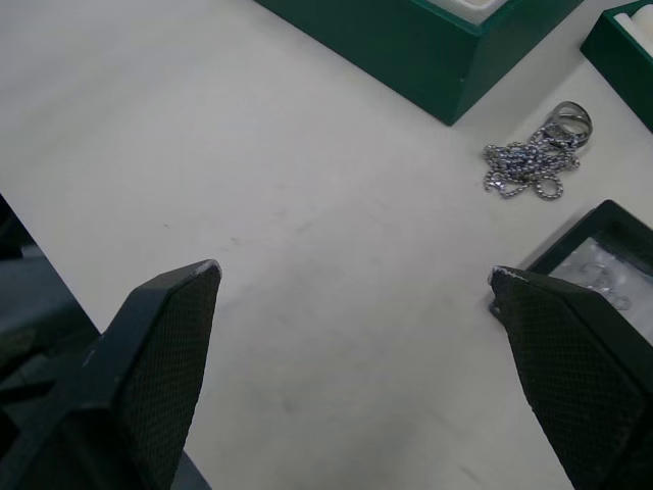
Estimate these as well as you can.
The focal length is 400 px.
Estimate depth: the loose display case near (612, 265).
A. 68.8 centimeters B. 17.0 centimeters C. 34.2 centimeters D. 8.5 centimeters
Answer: B
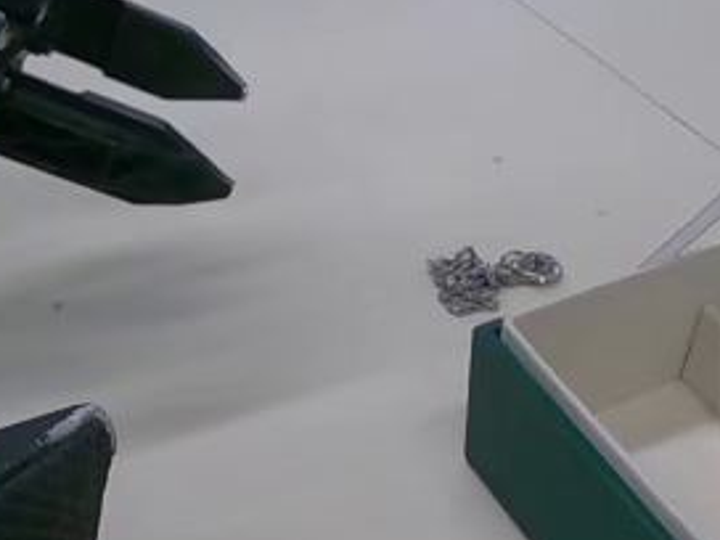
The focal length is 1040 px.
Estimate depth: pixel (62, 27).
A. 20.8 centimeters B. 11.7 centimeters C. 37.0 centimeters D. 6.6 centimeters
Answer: C
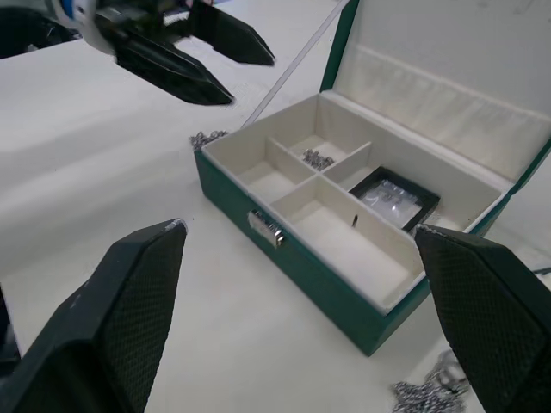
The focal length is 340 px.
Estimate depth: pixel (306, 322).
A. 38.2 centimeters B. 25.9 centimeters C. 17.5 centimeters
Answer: B
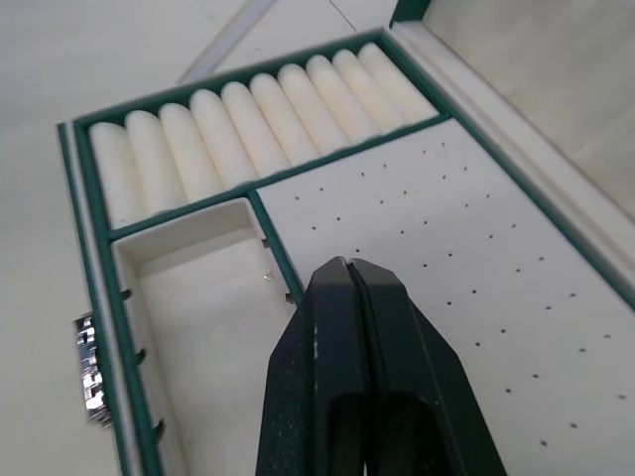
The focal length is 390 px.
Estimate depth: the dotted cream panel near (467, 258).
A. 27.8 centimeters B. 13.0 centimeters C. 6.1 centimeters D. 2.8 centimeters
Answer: B
